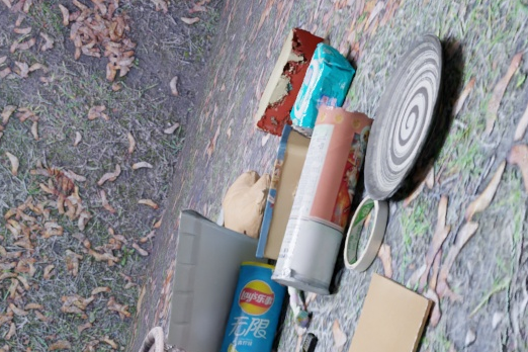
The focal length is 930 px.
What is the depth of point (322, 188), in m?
1.061
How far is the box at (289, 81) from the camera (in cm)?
149.0
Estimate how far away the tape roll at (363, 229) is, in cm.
100.5
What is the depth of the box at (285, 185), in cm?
120.9
